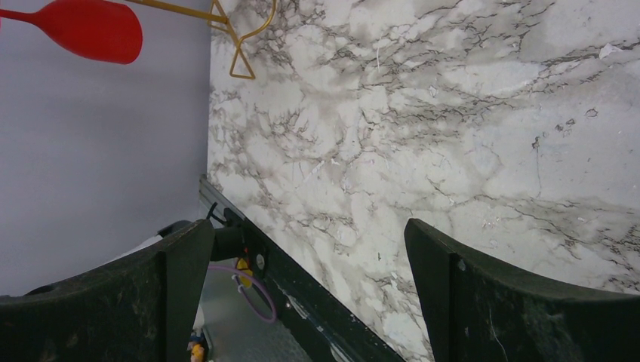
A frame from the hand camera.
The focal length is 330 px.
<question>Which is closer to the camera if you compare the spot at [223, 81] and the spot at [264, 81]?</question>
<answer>The spot at [264, 81]</answer>
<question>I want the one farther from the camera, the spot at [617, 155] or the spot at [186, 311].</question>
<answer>The spot at [617, 155]</answer>
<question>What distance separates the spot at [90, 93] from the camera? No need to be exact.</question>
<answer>0.68m</answer>
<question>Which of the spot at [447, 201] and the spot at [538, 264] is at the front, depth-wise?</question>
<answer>The spot at [538, 264]</answer>
